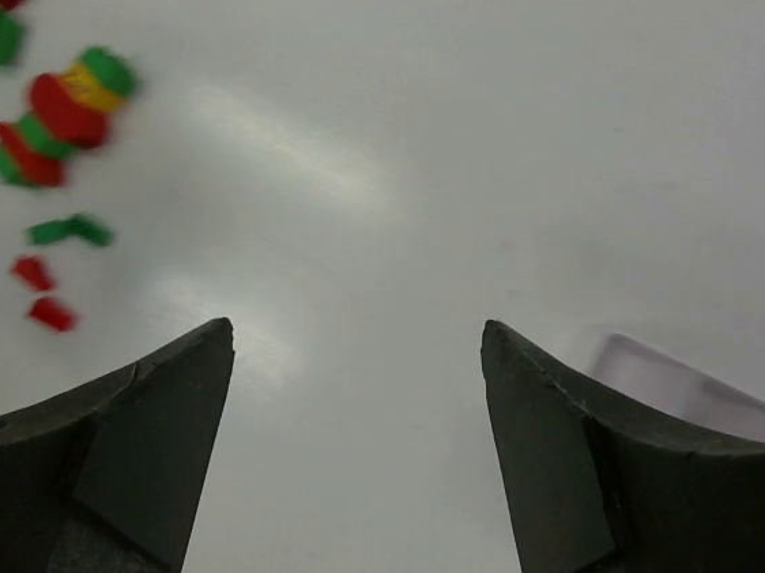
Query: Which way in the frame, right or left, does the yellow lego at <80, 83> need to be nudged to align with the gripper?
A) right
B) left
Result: A)
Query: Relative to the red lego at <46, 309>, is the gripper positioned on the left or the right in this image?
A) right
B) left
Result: A)
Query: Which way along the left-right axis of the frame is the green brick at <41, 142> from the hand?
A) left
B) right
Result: A)
